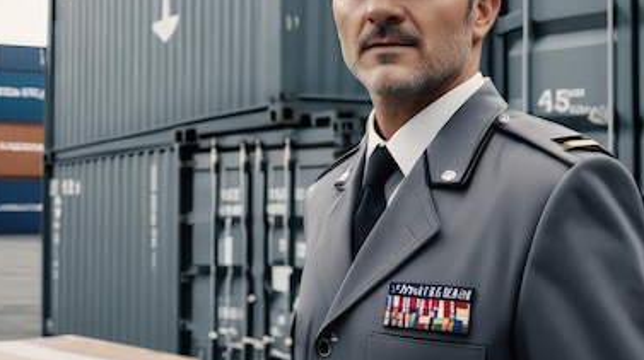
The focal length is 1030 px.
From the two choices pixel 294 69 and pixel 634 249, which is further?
pixel 294 69

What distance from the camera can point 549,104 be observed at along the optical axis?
185 inches

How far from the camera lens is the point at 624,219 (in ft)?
4.33

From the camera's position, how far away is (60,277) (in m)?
10.7

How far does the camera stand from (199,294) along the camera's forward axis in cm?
760

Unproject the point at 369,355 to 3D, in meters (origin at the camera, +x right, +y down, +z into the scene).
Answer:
(0.07, 0.24, 1.43)

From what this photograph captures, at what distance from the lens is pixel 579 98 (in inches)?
181

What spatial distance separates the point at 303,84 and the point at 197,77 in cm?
139

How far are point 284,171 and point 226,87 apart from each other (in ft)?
3.48

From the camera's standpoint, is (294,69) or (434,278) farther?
(294,69)

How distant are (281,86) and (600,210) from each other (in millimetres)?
5440

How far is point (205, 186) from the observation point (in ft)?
24.7

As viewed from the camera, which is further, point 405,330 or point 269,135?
point 269,135

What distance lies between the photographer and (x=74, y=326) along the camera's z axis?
10.2m

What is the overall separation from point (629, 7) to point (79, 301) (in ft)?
23.0

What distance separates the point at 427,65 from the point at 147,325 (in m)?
7.31

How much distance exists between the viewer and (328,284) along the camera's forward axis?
157 cm

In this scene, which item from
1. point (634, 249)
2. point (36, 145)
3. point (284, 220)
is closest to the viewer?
point (634, 249)

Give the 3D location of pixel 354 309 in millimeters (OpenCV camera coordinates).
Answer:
(46, 184, 1467)

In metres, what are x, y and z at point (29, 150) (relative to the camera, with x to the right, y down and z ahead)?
(-11.24, -1.12, 39.86)

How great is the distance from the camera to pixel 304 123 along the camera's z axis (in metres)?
6.65

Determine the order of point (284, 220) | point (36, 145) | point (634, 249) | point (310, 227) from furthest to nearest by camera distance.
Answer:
point (36, 145), point (284, 220), point (310, 227), point (634, 249)

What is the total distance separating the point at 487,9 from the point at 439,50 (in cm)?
13
